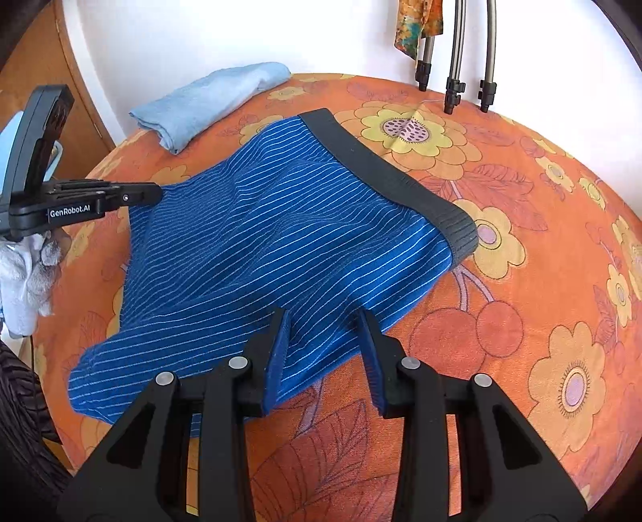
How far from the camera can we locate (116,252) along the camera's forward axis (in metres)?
0.18

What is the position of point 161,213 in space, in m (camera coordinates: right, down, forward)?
(-0.137, -0.034, 0.176)

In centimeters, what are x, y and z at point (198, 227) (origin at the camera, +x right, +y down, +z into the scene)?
(-9.1, -1.9, 16.4)

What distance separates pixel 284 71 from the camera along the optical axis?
1.163 feet

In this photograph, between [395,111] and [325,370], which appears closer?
[325,370]

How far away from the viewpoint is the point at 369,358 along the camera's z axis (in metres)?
0.09

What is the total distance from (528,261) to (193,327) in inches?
8.98

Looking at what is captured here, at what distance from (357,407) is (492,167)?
0.806 feet

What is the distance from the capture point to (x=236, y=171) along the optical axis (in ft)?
0.63

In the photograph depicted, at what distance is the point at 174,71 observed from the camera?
53.3 centimetres

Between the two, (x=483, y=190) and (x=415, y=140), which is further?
(x=415, y=140)

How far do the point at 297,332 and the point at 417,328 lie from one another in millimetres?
65

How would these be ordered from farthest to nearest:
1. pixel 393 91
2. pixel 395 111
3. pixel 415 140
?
pixel 393 91 → pixel 395 111 → pixel 415 140

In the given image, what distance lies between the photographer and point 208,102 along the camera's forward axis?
293 mm

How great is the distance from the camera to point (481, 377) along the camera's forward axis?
6.4cm

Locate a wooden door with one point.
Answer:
[48,80]

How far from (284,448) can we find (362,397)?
0.05 m

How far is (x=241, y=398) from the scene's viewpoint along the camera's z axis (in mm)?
63
